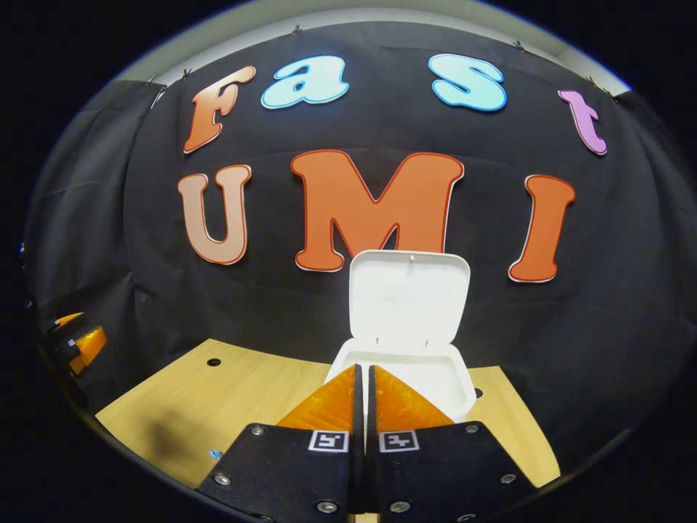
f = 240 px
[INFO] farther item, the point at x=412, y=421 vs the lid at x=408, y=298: lid at x=408, y=298
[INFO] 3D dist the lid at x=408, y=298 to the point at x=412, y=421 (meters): 0.280
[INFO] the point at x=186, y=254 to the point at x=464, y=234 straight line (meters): 0.770
